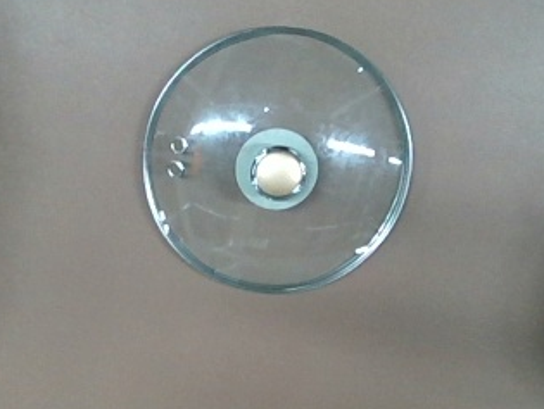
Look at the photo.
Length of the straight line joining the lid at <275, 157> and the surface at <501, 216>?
approximately 228 millimeters
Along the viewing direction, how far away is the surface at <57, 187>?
approximately 604 millimeters
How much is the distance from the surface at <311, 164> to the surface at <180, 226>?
approximately 135 millimeters
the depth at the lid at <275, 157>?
approximately 556 millimeters
